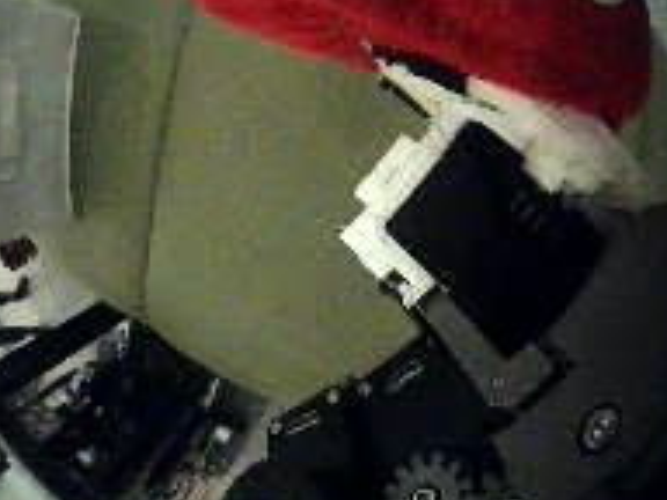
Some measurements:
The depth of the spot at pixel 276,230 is 25 centimeters.
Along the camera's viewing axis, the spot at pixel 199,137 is 23 centimeters out.
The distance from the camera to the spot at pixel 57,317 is 114 centimeters.
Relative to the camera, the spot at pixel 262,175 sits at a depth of 24 centimeters.
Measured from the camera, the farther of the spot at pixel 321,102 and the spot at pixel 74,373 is the spot at pixel 74,373.
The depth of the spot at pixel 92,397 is 41 centimeters.
